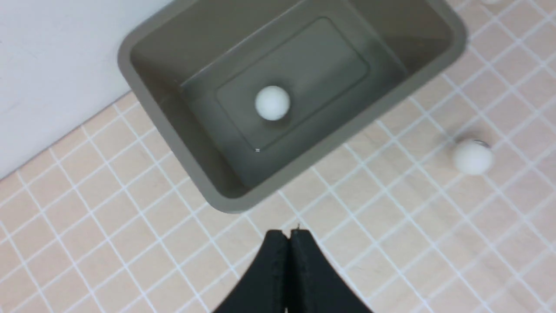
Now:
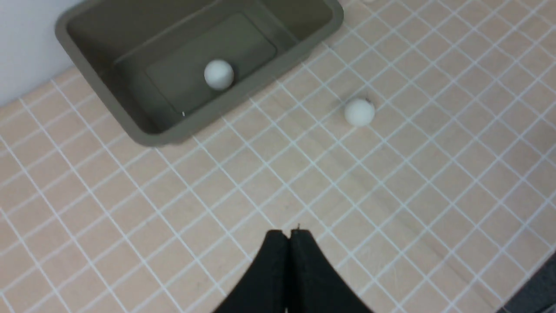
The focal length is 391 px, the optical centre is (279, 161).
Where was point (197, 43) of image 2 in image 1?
[273, 59]
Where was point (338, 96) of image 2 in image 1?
[443, 130]
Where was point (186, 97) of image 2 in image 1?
[260, 129]
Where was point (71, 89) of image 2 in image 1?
[135, 116]
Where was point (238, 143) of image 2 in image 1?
[321, 188]
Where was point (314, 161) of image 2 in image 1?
[410, 215]
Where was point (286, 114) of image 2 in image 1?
[377, 153]
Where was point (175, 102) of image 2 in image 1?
[248, 135]
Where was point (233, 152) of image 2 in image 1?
[315, 199]
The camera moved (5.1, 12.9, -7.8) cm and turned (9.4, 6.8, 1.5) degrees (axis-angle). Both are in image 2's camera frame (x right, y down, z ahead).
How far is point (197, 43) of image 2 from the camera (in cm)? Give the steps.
In image 1: (273, 59)
Lens distortion: small
Without the rotation = (273, 59) rotated by (-9.4, -6.8, -1.5) degrees = (225, 126)
Parallax in y = 126 - 43 = 83 px
Pixels from centre = 126 - 161 = -35 px
Depth = (focal length * move down - pixels from centre * move ahead) / parallax = (391 * 12.9 - (-35) * (-7.8)) / 83 = (5043.9 - 273) / 83 = 4770.9 / 83 = 57.5 cm
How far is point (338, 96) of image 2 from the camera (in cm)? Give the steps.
In image 1: (443, 130)
Lens distortion: small
Without the rotation = (443, 130) rotated by (-9.4, -6.8, -1.5) degrees = (391, 191)
Parallax in y = 191 - 96 = 95 px
Pixels from centre = 191 - 161 = 30 px
Depth = (focal length * move down - pixels from centre * move ahead) / parallax = (391 * 12.9 - 30 * (-7.8)) / 95 = (5043.9 - (-234)) / 95 = 5277.9 / 95 = 55.6 cm
